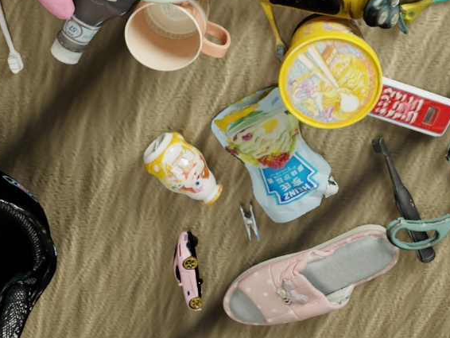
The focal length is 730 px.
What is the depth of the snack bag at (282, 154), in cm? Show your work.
Edges: (239, 100), (310, 210)
Real size parallel to the image plane ≈ 17.5 cm
Apparent size = √((310 - 239)² + (210 - 100)²) = 131 px
Depth = focal length · real size / apparent size = 730 · 17.5 / 131 = 97.5 cm
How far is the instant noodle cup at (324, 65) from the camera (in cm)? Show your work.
Edges: (329, 16), (329, 128)
Real size parallel to the image plane ≈ 13.4 cm
Apparent size = 128 - 16 = 112 px
Depth = focal length · real size / apparent size = 730 · 13.4 / 112 = 87.3 cm
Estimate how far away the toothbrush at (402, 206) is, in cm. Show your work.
Edges: (377, 138), (429, 262)
Real size parallel to the image plane ≈ 18.7 cm
Apparent size = √((429 - 377)² + (262 - 138)²) = 134 px
Depth = focal length · real size / apparent size = 730 · 18.7 / 134 = 101.9 cm
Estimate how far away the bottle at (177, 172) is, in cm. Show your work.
Edges: (151, 142), (217, 199)
Real size parallel to the image plane ≈ 11.4 cm
Apparent size = √((217 - 151)² + (199 - 142)²) = 87 px
Depth = focal length · real size / apparent size = 730 · 11.4 / 87 = 95.7 cm
